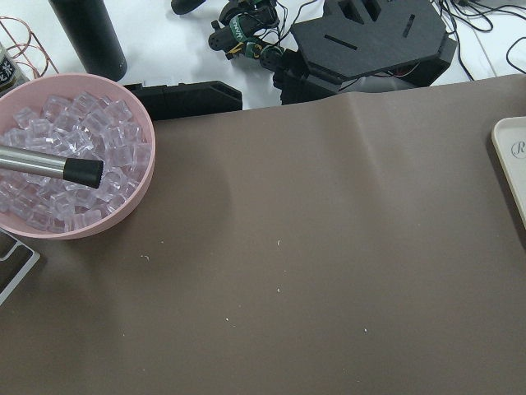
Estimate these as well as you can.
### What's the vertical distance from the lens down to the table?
Around 0.476 m.

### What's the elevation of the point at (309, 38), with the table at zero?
Around 0.020 m.

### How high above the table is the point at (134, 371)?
Around 0.000 m.

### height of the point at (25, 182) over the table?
Around 0.057 m.

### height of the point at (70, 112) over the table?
Around 0.064 m.

